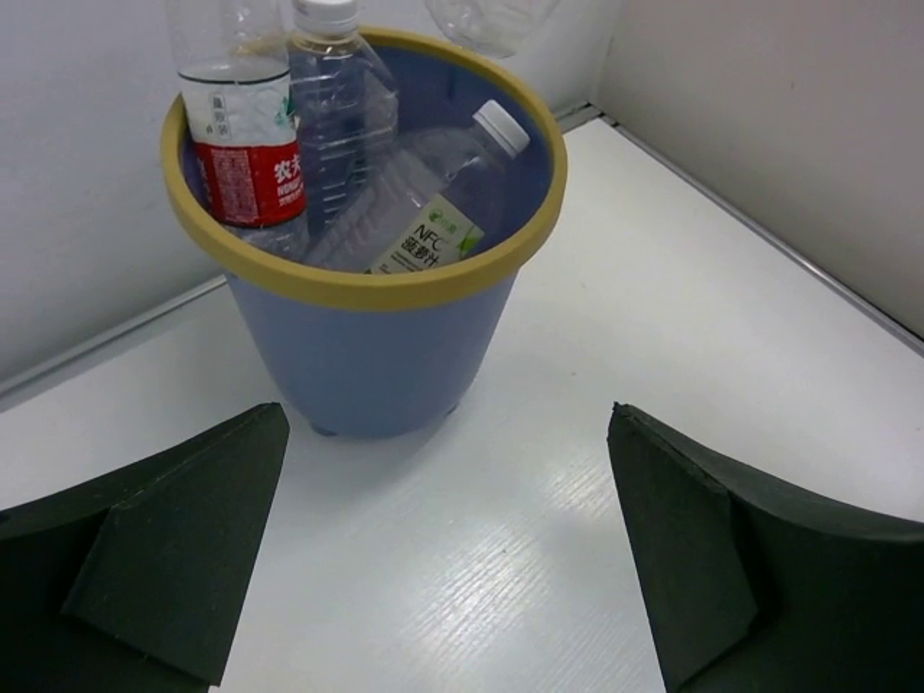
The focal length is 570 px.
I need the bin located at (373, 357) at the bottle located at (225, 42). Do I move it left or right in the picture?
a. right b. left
b.

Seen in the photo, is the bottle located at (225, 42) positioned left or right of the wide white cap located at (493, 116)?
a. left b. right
a.

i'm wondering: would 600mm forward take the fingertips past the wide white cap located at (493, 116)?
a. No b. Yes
b.

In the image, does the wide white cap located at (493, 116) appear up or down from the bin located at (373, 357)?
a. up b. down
a.

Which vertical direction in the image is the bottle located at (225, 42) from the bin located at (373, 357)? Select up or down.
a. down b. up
b.

